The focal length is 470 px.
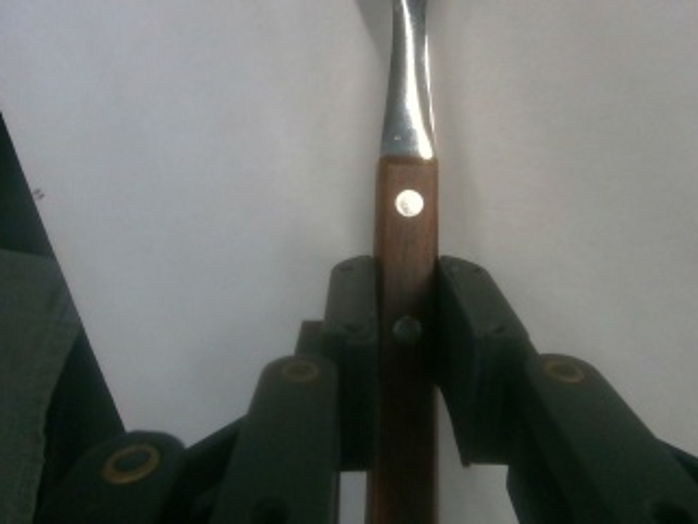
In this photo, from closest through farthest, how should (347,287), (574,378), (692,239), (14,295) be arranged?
(574,378), (347,287), (692,239), (14,295)

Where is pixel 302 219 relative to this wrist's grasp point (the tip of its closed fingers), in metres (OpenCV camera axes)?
(-0.024, -0.020, 0.012)

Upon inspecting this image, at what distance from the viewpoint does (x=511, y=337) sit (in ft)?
0.23

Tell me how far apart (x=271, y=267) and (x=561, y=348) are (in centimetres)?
7.7

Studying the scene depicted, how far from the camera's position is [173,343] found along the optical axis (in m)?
0.13

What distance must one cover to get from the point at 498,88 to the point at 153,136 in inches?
3.60

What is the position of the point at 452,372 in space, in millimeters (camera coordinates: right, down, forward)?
(18, 19, 80)

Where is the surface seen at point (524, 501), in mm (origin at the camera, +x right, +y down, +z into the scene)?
(25, 34, 67)

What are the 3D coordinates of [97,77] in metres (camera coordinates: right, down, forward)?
(-0.068, -0.050, 0.129)

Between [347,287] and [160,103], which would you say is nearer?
[347,287]

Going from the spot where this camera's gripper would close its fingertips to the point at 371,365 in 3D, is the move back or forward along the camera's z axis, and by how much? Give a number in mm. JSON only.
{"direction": "back", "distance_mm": 40}

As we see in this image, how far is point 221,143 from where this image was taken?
126 mm

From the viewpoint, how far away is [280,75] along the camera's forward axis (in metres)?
0.12

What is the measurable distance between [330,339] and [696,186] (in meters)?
0.10

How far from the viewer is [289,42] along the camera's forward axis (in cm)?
12.5

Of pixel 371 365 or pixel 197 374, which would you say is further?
pixel 197 374

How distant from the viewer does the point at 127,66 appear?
0.13m

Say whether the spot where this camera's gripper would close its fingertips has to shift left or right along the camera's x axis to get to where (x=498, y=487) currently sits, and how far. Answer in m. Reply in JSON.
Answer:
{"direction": "right", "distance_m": 0.022}

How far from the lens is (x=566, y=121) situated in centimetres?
11.9

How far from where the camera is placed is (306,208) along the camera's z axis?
12.4 cm

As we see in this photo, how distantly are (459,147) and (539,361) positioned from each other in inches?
2.67

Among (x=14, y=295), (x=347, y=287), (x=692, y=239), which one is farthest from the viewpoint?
(x=14, y=295)

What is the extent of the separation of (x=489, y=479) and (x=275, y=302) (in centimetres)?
6.8

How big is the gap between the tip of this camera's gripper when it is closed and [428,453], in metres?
0.04

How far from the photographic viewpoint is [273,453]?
0.174ft
